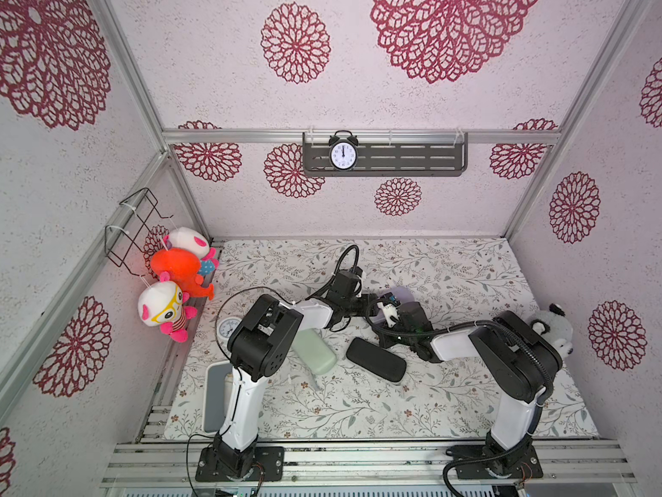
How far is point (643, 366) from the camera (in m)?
0.736
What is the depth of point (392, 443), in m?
0.786
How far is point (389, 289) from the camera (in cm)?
109.1
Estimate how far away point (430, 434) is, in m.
0.804
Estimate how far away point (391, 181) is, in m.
1.104
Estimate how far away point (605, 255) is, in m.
0.830
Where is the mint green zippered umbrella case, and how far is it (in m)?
(318, 355), 0.910 m
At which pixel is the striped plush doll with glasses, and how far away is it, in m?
(161, 303), 0.813 m
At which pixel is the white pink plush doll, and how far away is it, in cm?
(183, 238), 96.1 cm
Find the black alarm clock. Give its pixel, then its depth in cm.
(343, 155), 92.0 cm
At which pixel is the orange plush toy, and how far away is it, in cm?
(174, 264), 91.6 cm
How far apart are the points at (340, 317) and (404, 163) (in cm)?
50.8
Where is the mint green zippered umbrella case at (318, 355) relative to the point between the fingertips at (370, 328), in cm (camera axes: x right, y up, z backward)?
-15.6, -6.5, 7.1
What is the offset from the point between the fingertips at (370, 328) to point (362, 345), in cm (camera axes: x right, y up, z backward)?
-2.8, -3.9, 5.6
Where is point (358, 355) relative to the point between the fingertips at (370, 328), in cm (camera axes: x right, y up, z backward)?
-4.2, -6.4, 7.3
